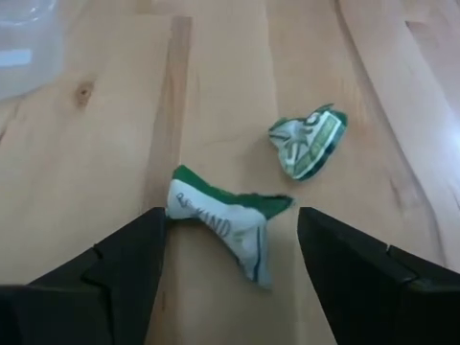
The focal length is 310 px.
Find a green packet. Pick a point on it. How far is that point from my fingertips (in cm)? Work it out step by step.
Where the fingertips would meet: pixel (240, 224), depth ≈ 10.9 cm
Green packet: pixel (306, 137), depth ≈ 12.6 cm
Ahead = object depth - fingertip depth = 12.6 - 10.9 = 1.7 cm
Right of the fingertips ≈ 2.8 cm
Down from the fingertips ≈ -3.2 cm
Distance = √(ahead² + right² + down²) = √(1.7² + 2.8² + (-3.2)²) = 4.6 cm
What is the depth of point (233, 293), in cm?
10.1
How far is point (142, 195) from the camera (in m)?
0.119
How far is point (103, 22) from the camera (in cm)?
17.5
